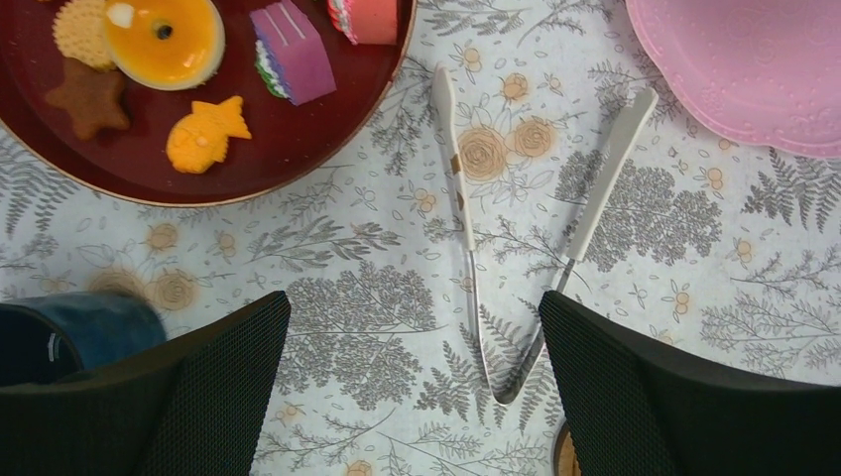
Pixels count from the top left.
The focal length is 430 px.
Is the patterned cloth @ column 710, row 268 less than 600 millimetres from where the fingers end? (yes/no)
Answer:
Yes
